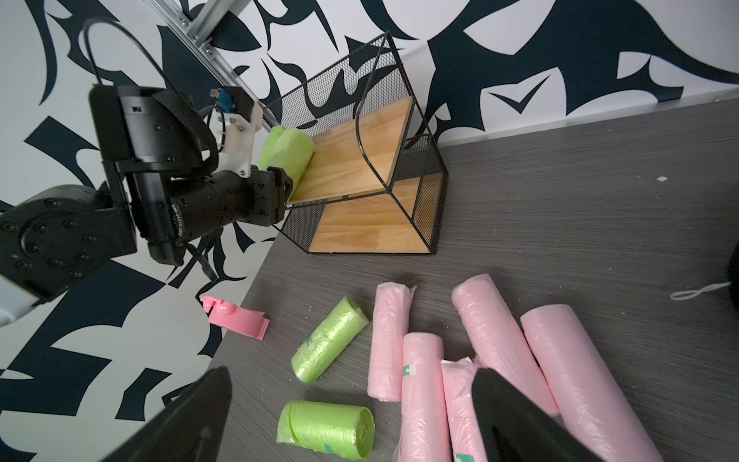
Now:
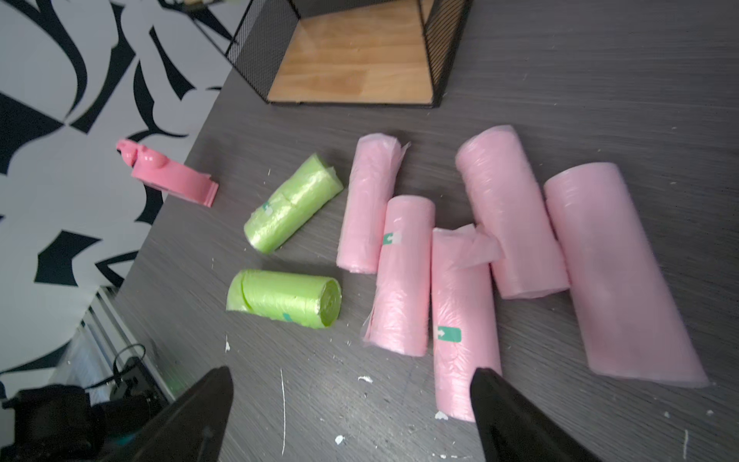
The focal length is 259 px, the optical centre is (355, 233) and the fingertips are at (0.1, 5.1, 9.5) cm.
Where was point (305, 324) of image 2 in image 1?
[344, 455]
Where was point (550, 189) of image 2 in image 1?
[526, 324]
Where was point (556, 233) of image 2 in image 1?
[537, 361]
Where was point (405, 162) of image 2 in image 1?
[415, 299]
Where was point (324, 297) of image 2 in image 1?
[359, 427]
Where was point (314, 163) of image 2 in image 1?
[345, 305]
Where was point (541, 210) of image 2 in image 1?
[522, 341]
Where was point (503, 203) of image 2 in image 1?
[491, 337]
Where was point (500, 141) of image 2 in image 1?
[481, 287]
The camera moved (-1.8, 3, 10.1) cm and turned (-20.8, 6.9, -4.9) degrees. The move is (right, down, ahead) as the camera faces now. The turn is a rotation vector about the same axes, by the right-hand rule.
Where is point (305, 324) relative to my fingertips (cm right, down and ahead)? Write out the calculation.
Match in image 1: (344, 455)
Lens distortion: small
Corrected for the turn = (344, 455) rotated by (20.8, -6.9, 4.9) degrees = (305, 326)
Disparity in y = 326 − 324 = 2 px, too small to triangulate
Depth ≈ 27.5 cm
Right of the camera ≈ -5.3 cm
Down from the camera ≈ 9.0 cm
Offset = (right, down, depth) − fingertips = (-5.3, 9.0, 27.5) − (0.1, 5.1, 9.5) = (-5.4, 3.9, 18.0) cm
Between the fingers? no
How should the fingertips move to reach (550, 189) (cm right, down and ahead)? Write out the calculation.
Match in image 1: (526, 324)
Lens distortion: small
Corrected for the turn = (526, 324) rotated by (20.8, -6.9, 4.9) degrees = (472, 235)
Disparity in x = 472 − 550 = -78 px
Pixels from centre = 472 − 355 = 117 px
Depth = (focal length × move right − pixels from centre × move ahead) ÷ disparity = (259 × (-1.8) − 117 × 10.1) ÷ (-78) = (-466.2 − 1181.7) ÷ (-78) = -1647.9 ÷ (-78) = 21.1 cm
Right of the camera ≈ 16.0 cm
Down from the camera ≈ -3.3 cm
Offset = (right, down, depth) − fingertips = (16.0, -3.3, 21.1) − (0.1, 5.1, 9.5) = (15.9, -8.4, 11.6) cm
Between the fingers? no
